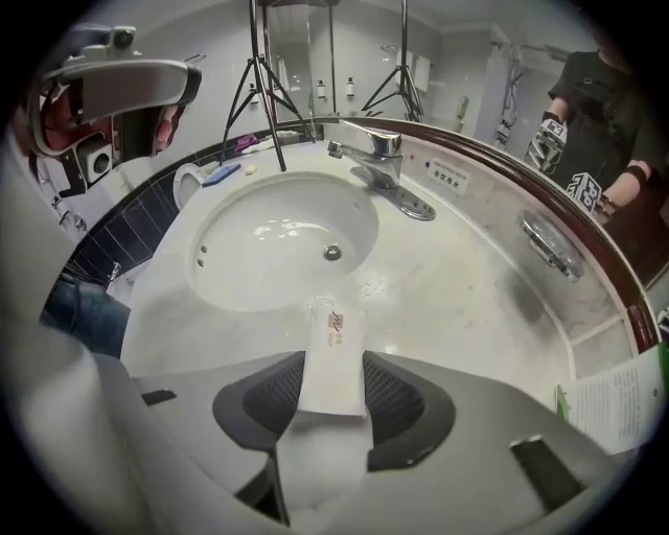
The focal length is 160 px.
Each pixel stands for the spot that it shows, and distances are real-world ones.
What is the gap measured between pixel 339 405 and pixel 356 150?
343 millimetres

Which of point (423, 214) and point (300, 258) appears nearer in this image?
point (423, 214)

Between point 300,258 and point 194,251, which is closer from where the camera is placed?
point 194,251

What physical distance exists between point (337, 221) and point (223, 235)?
293 millimetres

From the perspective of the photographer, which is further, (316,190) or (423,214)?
(316,190)

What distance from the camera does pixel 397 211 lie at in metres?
0.25

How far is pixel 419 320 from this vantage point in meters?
0.14

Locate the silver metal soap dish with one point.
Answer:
[549, 243]

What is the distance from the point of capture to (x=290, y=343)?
125mm

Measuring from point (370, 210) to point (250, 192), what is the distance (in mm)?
332

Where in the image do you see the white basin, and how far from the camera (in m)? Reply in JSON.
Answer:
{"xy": [277, 246], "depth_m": 0.391}

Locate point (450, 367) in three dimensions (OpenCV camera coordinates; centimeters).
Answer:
(9.8, 8.5, 10.6)

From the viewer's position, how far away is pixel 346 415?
84 mm

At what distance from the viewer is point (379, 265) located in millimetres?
179

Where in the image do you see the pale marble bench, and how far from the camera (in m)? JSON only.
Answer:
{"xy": [470, 304], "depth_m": 0.142}

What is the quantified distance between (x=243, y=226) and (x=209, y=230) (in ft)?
0.29

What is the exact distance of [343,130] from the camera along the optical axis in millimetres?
553

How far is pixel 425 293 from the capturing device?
155mm

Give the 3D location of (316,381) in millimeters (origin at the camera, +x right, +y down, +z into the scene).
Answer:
(-15, 77, 94)

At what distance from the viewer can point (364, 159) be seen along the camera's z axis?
9.85 inches
